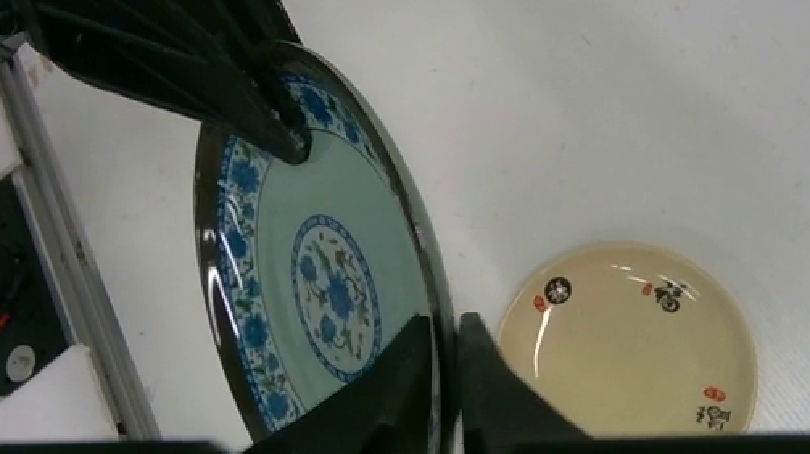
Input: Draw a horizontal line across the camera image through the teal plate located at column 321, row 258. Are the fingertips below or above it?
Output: below
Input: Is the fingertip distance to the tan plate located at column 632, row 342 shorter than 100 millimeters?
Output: no
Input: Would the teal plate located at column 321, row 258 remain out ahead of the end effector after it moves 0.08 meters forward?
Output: no
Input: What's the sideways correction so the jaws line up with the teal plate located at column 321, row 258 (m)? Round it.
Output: left by 0.04 meters
